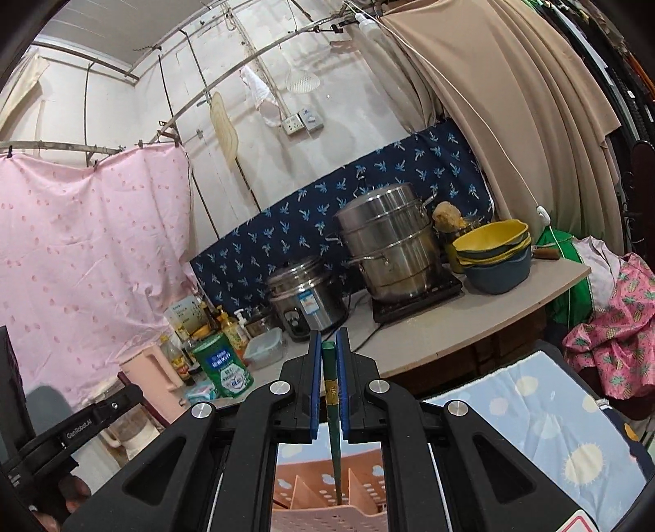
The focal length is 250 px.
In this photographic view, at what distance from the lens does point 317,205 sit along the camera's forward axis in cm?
102.8

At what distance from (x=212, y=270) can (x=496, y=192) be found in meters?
1.329

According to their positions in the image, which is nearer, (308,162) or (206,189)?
(308,162)

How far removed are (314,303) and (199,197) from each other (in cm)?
91.4

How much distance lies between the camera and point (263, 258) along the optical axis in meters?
1.131

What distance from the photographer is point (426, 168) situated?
0.919m

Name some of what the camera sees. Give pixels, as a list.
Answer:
- green chopstick [334,426]

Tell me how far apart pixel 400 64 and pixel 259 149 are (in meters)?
0.785

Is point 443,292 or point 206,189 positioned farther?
point 206,189

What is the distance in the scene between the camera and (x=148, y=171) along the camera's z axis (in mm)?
939

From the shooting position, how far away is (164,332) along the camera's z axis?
929mm

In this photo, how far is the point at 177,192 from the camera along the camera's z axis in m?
1.094

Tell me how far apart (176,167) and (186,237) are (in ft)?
1.291

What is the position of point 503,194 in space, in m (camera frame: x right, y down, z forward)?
(0.676, -0.313, 0.781)

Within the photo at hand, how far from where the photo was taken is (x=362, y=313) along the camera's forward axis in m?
0.908

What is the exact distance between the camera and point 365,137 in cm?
104.4

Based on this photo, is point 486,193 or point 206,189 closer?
point 486,193

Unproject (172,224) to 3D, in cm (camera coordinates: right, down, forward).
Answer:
(-77.8, -25.3, 106.6)
